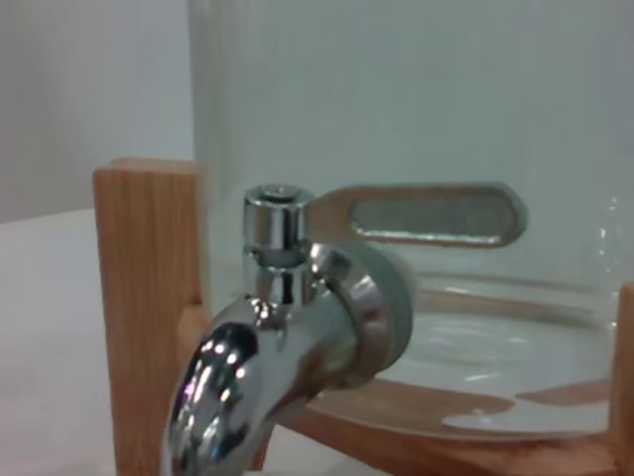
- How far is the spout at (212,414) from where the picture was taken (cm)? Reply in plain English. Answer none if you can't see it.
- 17.5 cm or so.
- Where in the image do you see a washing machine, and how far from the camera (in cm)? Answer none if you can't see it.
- none
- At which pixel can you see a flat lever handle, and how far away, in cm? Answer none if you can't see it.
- (426,215), 16.0 cm
